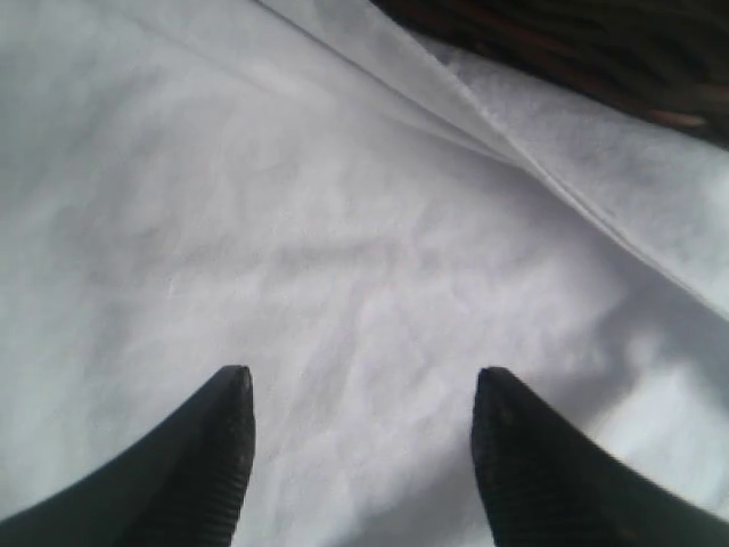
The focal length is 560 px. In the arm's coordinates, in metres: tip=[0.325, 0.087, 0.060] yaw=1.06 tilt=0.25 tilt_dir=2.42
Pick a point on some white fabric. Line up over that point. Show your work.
White fabric: at (226, 194)
Going straight down, the gripper lands at: (346, 321)
Offset right in the picture ≈ -0.040 m
Offset up in the picture ≈ 0.042 m
Picture right, in the arm's axes = (cos(yaw), sin(yaw)) = (cos(1.06), sin(1.06)) = (0.489, 0.872)
Picture up, in the arm's axes = (-sin(yaw), cos(yaw)) = (-0.872, 0.489)
Move = offset right × picture right + offset up × picture up = -0.040 × (0.489, 0.872) + 0.042 × (-0.872, 0.489) = (-0.056, -0.014) m
Target = tip + move = (0.325, 0.087) + (-0.056, -0.014) = (0.269, 0.073) m
Length of the move = √((-0.056)² + (-0.014)²) = 0.058 m
Lined up to begin with (within 0.02 m)? 0.058 ≥ 0.02, so no
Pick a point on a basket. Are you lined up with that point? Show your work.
Basket: at (649, 57)
Going straight down, the gripper lands at: (346, 321)
Offset right in the picture ≈ 0.070 m
Offset up in the picture ≈ 0.078 m
Picture right, in the arm's axes = (cos(yaw), sin(yaw)) = (cos(1.06), sin(1.06)) = (0.489, 0.872)
Picture up, in the arm's axes = (-sin(yaw), cos(yaw)) = (-0.872, 0.489)
Move = offset right × picture right + offset up × picture up = 0.070 × (0.489, 0.872) + 0.078 × (-0.872, 0.489) = (-0.034, 0.099) m
Target = tip + move = (0.325, 0.087) + (-0.034, 0.099) = (0.291, 0.186) m
Length of the move = √((-0.034)² + 0.099²) = 0.105 m
Lined up (within 0.02 m)? 0.105 ≥ 0.02, so no
